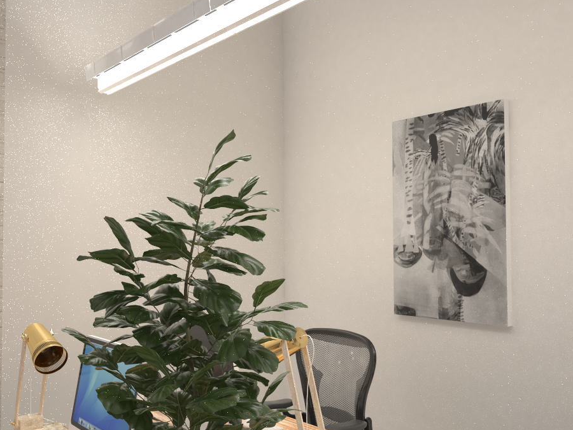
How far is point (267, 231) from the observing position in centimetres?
420

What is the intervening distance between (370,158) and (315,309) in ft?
3.78

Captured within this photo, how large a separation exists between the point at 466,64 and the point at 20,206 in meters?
2.58

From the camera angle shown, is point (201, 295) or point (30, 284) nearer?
point (201, 295)

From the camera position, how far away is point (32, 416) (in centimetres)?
237

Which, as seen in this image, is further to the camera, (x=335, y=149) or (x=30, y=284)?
(x=335, y=149)

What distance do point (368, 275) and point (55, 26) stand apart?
2.40m

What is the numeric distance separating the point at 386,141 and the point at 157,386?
2.75 m

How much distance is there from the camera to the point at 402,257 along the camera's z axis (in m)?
3.40

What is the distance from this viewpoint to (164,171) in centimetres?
366

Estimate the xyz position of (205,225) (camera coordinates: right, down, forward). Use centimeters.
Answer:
(-20, 3, 139)

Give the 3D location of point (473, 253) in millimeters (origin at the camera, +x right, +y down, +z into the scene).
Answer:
(1013, 207, 3053)

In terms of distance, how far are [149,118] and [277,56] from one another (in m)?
1.24

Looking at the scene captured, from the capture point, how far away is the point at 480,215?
303 centimetres

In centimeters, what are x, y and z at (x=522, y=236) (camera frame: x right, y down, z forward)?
(121, 11, 290)

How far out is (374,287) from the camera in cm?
363

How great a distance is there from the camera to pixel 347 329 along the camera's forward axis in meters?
3.79

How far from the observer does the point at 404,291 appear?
11.1ft

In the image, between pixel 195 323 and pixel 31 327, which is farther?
pixel 31 327

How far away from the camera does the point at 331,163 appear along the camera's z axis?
13.0 feet

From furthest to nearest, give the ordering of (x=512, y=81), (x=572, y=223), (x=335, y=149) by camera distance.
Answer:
(x=335, y=149)
(x=512, y=81)
(x=572, y=223)

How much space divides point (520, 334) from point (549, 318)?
0.18 meters

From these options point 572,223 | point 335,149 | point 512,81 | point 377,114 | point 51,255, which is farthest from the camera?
point 335,149
